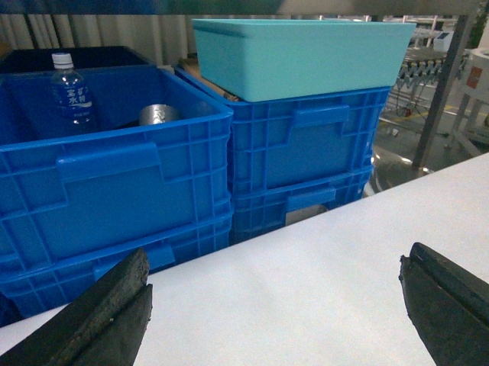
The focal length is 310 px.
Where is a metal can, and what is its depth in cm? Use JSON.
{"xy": [159, 115], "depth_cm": 53.9}
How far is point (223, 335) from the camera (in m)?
0.353
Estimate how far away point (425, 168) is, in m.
1.305
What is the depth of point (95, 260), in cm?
39.4
